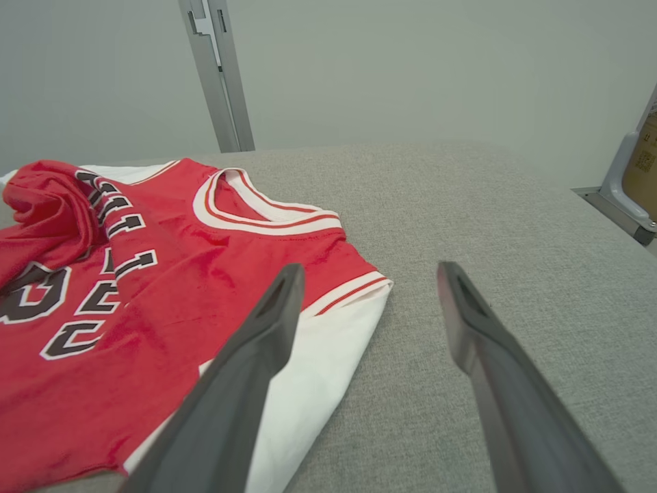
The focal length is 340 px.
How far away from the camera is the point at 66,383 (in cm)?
16.9

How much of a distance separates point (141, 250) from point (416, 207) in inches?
8.43

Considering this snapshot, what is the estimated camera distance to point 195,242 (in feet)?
0.835

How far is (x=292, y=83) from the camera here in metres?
0.633

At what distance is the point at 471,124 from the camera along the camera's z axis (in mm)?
723

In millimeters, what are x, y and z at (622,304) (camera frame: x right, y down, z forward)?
(202, 40, 211)

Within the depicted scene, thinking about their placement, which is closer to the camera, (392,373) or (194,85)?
(392,373)

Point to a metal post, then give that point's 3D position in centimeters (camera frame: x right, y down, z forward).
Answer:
(215, 76), at (-19.9, -30.2, 60.8)

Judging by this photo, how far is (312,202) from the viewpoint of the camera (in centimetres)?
30.5

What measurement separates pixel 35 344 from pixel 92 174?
0.376 ft

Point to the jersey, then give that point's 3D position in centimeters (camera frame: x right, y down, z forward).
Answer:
[127,288], at (-11.5, 2.4, 20.3)

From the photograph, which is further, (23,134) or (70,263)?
(23,134)

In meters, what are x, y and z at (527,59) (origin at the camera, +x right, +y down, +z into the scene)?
(0.414, -0.390, 0.651)

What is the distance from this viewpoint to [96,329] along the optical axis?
20.1 cm

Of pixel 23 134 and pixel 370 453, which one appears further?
pixel 23 134

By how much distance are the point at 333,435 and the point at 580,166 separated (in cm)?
101.3

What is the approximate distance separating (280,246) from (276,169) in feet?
0.495

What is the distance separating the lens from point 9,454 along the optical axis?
0.151 m

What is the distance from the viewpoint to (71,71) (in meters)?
0.576
